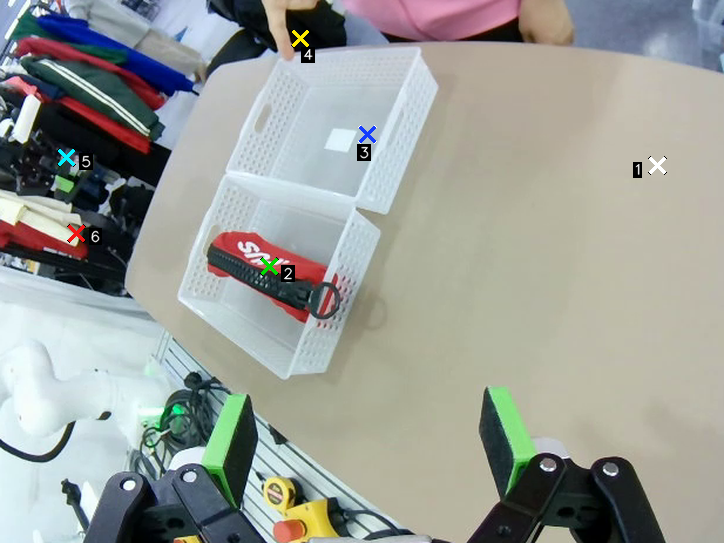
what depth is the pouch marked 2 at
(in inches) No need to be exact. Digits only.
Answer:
20
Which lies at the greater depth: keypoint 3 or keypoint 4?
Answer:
keypoint 4
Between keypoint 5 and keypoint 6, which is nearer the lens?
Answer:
keypoint 5
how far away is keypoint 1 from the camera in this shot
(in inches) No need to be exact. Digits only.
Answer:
14
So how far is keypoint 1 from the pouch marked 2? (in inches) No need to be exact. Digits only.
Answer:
18
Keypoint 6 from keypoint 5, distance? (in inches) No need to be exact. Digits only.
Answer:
54
